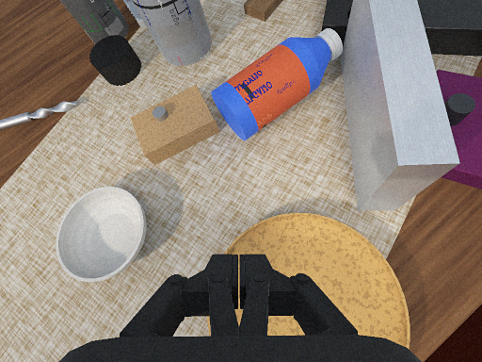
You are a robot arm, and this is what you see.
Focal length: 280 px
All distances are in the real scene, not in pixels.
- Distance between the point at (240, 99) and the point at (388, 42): 11.7 cm
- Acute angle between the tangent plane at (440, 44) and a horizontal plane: 90°
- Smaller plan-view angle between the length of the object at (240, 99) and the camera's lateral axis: 36°
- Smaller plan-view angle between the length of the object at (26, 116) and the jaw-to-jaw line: 11°
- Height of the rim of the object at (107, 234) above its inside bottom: 2.2 cm
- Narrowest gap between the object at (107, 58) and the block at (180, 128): 7.4 cm
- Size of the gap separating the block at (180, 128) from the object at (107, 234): 3.9 cm
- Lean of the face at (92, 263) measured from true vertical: 57°
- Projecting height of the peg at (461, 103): 1.9 cm
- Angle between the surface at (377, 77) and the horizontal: 89°
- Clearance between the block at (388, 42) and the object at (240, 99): 0.4 cm
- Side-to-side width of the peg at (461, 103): 2.0 cm
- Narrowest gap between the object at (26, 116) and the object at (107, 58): 4.2 cm
